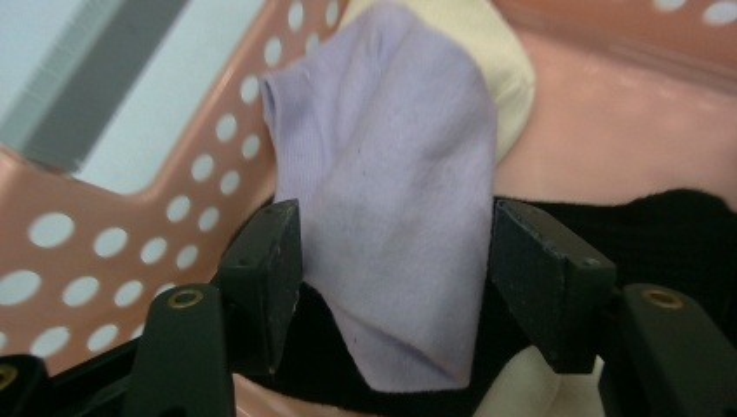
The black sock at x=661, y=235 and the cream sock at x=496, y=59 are 73 millimetres apart.
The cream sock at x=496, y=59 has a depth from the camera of 125 millimetres.
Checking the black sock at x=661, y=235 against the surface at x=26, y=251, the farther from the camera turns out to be the black sock at x=661, y=235.
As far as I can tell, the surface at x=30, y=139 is 80 millimetres from the camera.
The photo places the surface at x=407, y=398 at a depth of 122 millimetres.
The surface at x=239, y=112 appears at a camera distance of 124 millimetres.
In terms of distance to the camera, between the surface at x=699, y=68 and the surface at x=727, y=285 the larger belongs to the surface at x=699, y=68.
